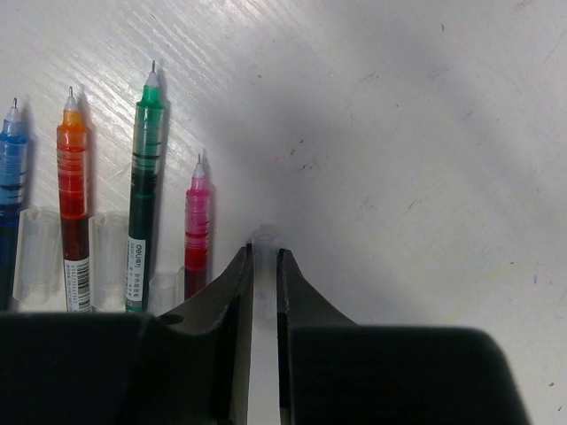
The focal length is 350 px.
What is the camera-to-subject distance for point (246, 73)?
0.403 ft

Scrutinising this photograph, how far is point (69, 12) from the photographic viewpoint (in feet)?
0.36

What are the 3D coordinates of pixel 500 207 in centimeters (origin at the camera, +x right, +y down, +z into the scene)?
(9.8, -0.3, 15.4)

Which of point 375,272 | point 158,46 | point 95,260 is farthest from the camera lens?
point 375,272

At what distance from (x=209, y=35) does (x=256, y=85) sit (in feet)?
0.07

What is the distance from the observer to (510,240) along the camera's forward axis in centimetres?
16.2

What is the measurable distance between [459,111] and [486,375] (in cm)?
12.9

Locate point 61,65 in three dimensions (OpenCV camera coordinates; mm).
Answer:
(-75, -51, 116)

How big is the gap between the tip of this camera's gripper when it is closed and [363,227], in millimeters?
43

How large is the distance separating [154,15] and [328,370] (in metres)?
0.12

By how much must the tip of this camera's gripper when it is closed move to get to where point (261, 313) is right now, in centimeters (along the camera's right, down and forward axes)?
(-0.4, 3.0, 1.6)

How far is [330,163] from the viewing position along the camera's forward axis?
0.455 ft

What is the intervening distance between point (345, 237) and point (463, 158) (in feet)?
0.19

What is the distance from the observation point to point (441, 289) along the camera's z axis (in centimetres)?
17.0

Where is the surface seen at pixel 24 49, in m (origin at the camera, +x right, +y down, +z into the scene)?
(-0.085, -0.055, 0.113)

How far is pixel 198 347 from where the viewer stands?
50mm

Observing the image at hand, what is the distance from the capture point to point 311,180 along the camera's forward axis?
14.1 cm

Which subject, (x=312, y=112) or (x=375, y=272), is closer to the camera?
(x=312, y=112)

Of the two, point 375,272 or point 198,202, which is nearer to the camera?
point 198,202

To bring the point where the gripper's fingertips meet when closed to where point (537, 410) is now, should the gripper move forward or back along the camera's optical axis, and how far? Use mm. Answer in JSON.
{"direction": "forward", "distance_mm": 66}

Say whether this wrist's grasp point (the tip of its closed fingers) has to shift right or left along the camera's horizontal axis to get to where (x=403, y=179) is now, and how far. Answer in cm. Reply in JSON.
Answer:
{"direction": "right", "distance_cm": 5.7}

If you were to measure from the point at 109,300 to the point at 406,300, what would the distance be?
13.8 cm

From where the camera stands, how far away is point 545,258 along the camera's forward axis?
168 mm

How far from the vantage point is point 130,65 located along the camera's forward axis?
118 mm

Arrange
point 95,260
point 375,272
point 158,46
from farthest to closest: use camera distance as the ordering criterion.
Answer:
point 375,272 > point 95,260 > point 158,46

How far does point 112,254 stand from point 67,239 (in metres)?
0.02

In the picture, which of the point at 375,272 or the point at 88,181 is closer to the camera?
the point at 88,181
